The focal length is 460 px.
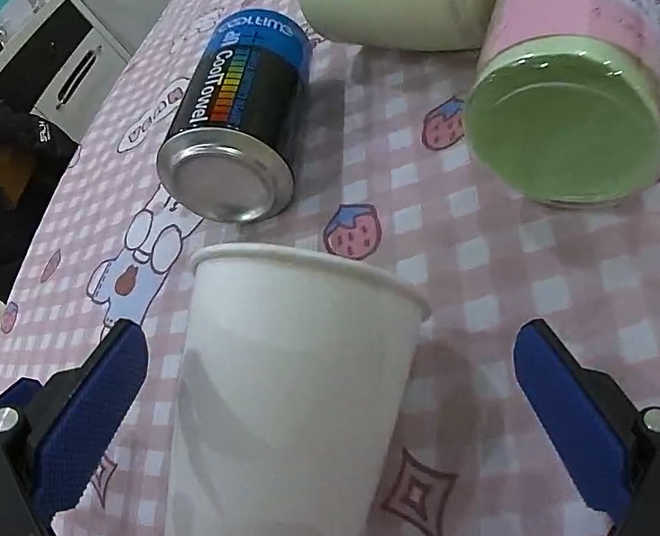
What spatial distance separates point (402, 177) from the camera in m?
0.198

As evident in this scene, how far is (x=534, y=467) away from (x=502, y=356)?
3.8cm

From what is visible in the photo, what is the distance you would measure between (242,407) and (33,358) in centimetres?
26.9

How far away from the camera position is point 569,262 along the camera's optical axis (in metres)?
0.141

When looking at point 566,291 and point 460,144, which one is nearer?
point 566,291

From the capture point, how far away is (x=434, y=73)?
8.69 inches

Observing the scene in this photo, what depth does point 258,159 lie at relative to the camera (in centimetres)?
18.8

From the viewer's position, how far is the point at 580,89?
103 mm

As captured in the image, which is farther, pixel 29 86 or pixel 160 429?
pixel 29 86

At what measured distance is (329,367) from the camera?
0.105 m

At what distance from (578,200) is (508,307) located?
44mm

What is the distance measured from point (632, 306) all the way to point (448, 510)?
8.3 cm

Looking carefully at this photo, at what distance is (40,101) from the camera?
1.082m

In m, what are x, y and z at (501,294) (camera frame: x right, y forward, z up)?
(0.058, 0.149, -0.010)

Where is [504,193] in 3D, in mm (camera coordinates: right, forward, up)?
(67, 167, 27)

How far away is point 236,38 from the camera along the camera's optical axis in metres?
0.216

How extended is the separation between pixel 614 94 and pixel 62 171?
1.163m

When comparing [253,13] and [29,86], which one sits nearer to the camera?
[253,13]

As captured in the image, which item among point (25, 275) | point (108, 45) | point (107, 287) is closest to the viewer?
point (107, 287)

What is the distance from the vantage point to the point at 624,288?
0.413 feet

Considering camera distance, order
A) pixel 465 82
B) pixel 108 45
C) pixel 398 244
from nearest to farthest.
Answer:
pixel 398 244
pixel 465 82
pixel 108 45

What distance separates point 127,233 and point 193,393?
21.8 centimetres

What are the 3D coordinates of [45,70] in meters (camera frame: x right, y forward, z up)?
(-0.861, 1.098, 0.556)
